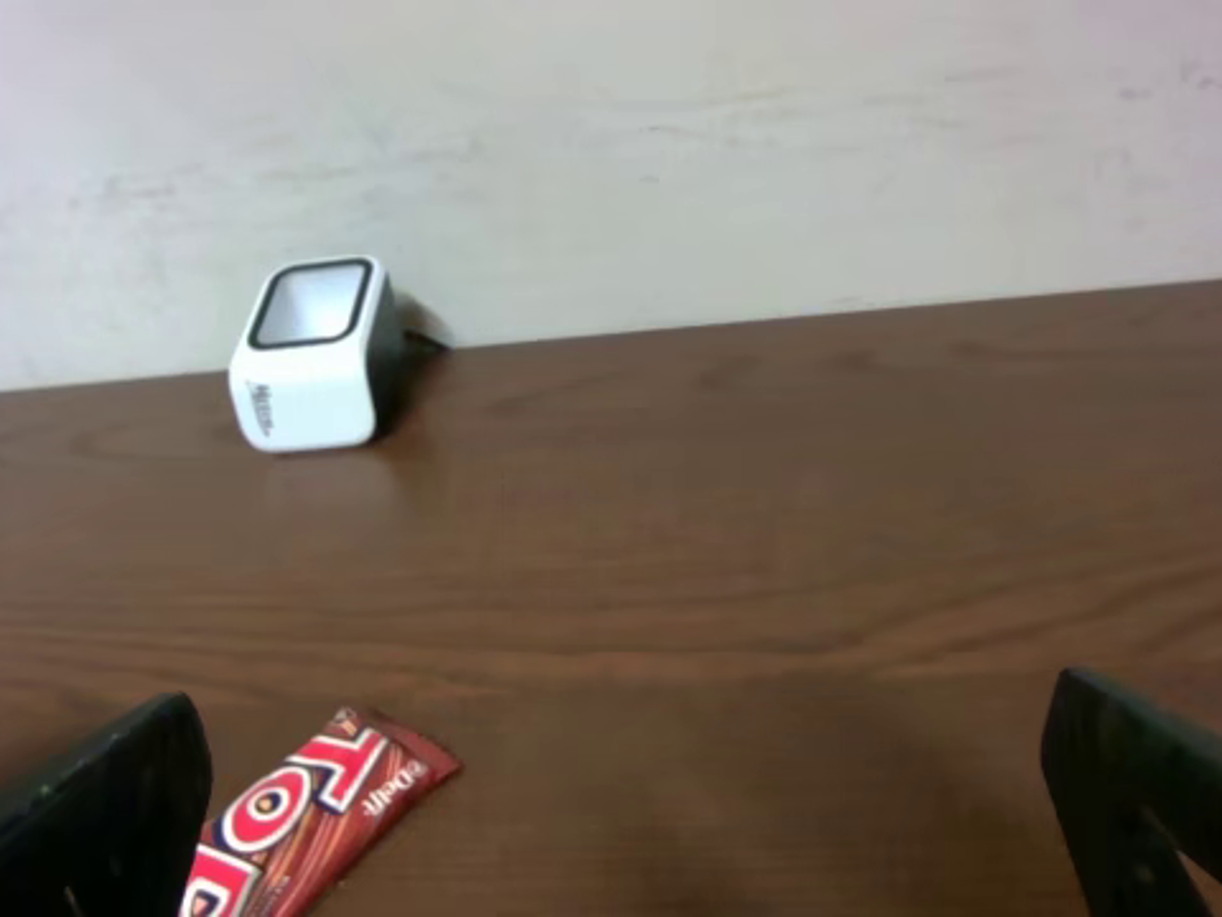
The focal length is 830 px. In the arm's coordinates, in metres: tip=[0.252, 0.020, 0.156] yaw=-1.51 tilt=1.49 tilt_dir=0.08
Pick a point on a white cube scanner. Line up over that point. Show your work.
White cube scanner: pixel (316, 368)
Spot straight below the gripper: below the picture
Error right in the picture ~ -0.187 m
Error up in the picture ~ 0.370 m
Picture right, in the arm's axes = (cos(yaw), sin(yaw)) = (cos(-1.51), sin(-1.51)) = (0.061, -0.998)
Picture up, in the arm's axes = (-sin(yaw), cos(yaw)) = (0.998, 0.061)
Move = error right * picture right + error up * picture up = -0.187 * (0.061, -0.998) + 0.370 * (0.998, 0.061) = (0.358, 0.209) m
Target = tip + move = (0.252, 0.020) + (0.358, 0.209) = (0.610, 0.229) m
Distance to move = sqrt(0.358**2 + 0.209**2) = 0.415 m
Lined up before the move (within 0.02 m)? 0.415 >= 0.02, so no
